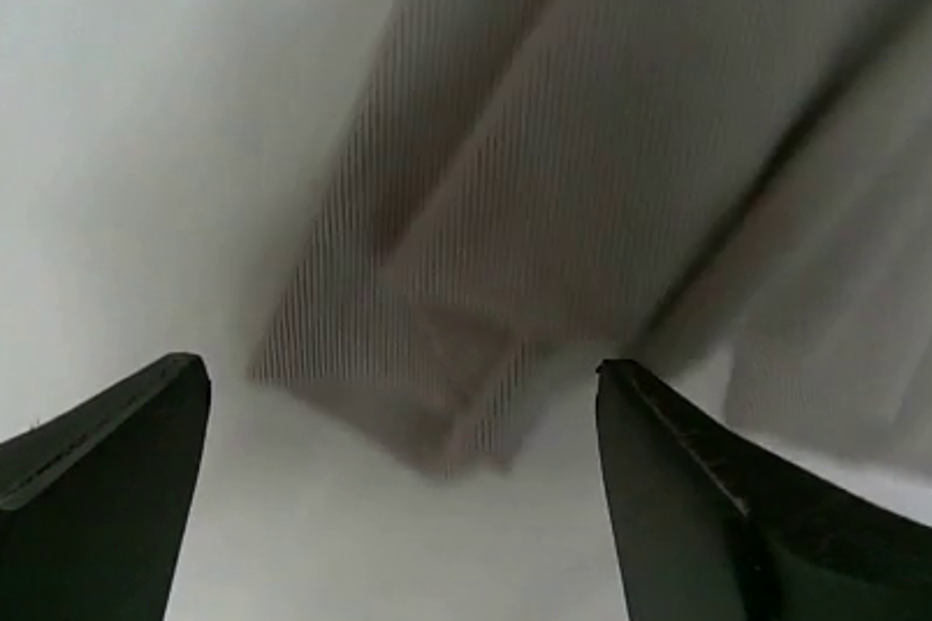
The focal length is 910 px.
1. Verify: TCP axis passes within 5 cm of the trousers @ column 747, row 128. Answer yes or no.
No
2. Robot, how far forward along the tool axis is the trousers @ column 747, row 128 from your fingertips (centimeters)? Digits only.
2.7
